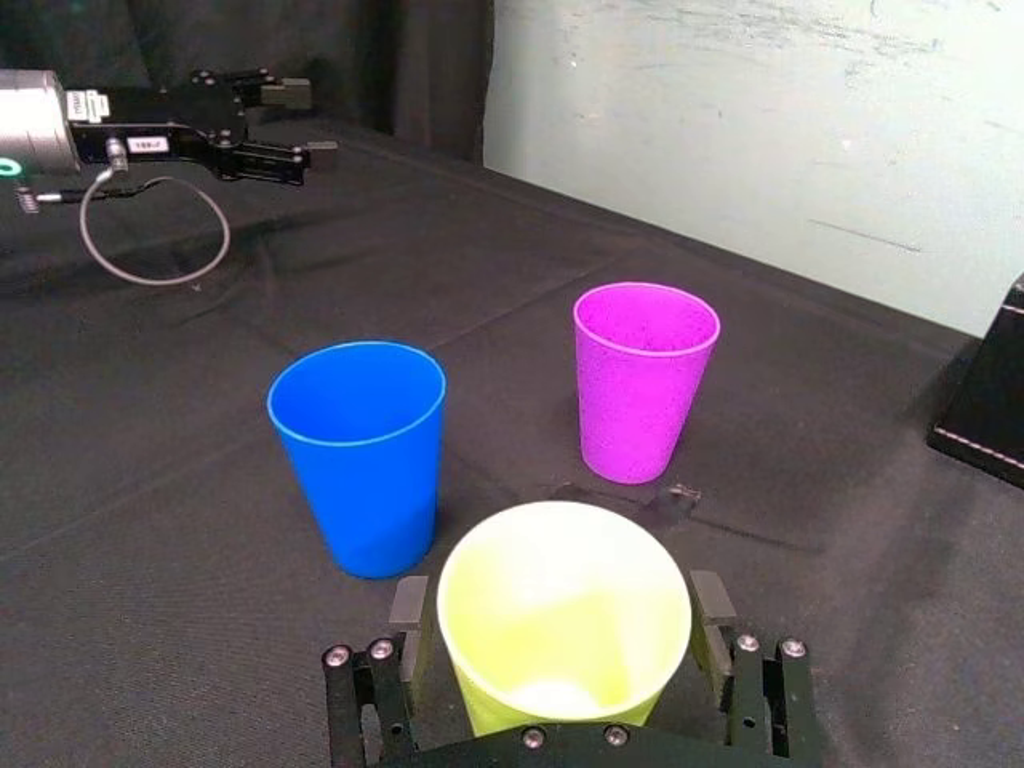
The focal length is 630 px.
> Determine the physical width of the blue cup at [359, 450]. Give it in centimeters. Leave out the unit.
5.6
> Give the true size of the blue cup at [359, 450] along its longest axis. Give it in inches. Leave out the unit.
3.7
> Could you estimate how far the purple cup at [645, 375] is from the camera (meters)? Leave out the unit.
0.258
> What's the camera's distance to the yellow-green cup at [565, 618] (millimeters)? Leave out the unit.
199
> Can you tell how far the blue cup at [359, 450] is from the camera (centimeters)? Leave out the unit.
20.8
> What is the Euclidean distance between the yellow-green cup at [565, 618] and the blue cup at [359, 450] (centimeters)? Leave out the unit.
8.6
